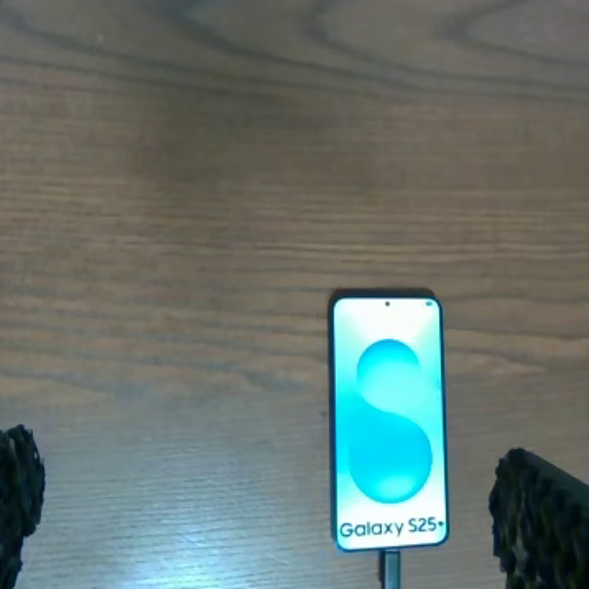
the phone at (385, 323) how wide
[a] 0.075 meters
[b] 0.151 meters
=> [a] 0.075 meters
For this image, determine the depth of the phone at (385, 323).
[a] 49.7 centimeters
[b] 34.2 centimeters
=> [b] 34.2 centimeters
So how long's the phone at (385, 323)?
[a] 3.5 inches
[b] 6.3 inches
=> [b] 6.3 inches
